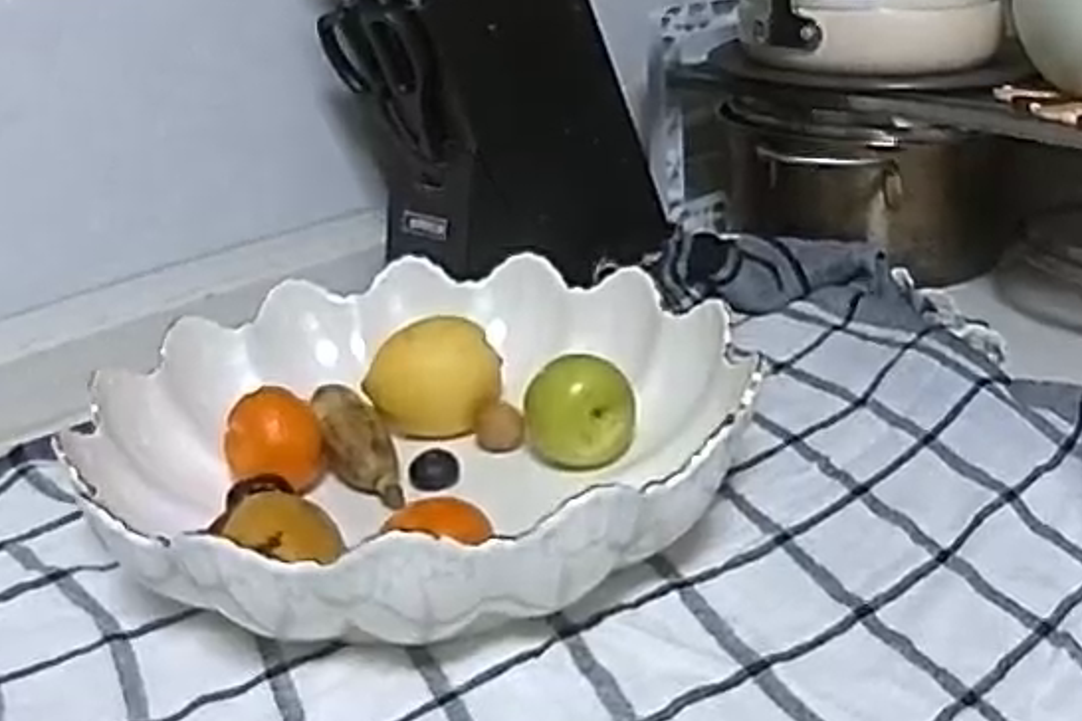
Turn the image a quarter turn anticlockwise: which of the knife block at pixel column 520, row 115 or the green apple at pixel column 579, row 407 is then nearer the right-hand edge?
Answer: the green apple
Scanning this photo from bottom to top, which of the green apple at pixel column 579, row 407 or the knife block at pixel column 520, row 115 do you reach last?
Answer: the knife block
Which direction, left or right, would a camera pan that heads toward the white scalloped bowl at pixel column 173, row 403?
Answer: left
